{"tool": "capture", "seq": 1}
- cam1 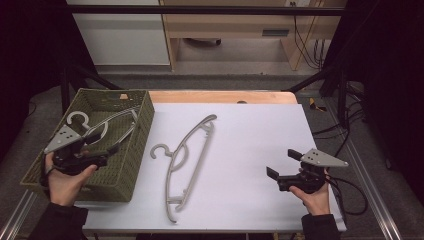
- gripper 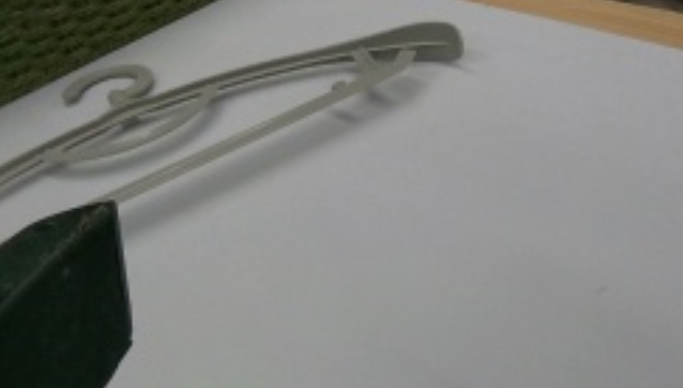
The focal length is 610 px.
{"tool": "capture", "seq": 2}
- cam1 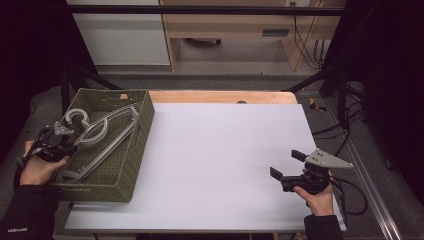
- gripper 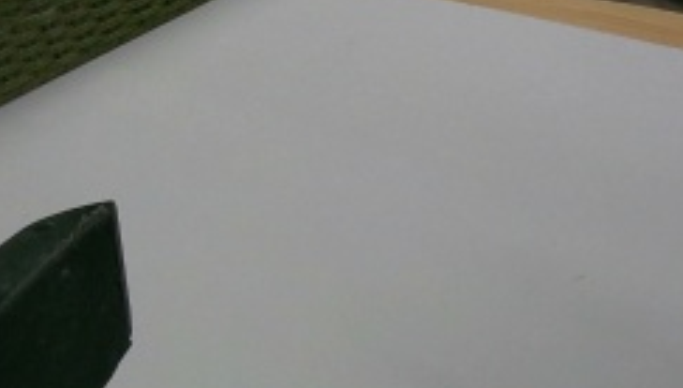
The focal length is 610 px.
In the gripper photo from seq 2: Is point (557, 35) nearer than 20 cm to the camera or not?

no

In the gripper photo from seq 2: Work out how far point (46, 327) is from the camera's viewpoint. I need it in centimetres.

7.4

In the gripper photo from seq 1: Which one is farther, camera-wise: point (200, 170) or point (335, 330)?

point (200, 170)

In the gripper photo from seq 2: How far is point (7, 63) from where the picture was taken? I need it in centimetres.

45.3

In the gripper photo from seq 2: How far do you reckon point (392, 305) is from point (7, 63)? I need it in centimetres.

35.4

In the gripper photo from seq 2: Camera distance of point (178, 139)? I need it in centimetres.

39.6

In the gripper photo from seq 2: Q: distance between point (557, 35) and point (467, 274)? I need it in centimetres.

23.6

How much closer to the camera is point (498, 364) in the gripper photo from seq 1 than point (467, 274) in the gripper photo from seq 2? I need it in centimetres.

3.7

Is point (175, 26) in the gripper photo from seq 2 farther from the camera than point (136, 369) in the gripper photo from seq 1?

yes

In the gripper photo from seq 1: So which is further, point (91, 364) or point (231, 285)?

point (231, 285)

